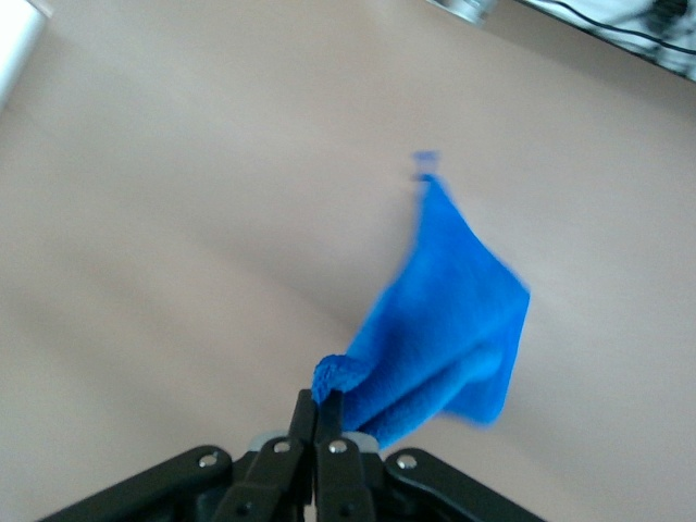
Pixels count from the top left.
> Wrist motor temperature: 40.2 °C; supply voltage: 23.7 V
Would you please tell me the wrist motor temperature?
The wrist motor temperature is 40.2 °C.
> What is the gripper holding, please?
A blue cloth
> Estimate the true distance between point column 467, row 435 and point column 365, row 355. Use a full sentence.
The vector from point column 467, row 435 to point column 365, row 355 has a length of 11.8 in.
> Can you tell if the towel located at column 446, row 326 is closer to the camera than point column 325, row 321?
Yep
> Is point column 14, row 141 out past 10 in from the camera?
Yep
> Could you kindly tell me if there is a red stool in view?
No, there is no red stool in view.
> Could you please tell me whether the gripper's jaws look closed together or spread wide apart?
Closed together
